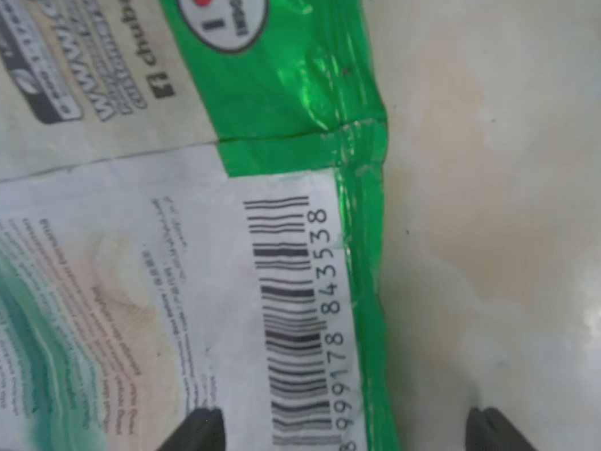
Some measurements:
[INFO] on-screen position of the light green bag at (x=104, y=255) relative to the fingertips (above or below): Above
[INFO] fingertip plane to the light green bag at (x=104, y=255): 0.03 metres
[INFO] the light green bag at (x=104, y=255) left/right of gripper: Left
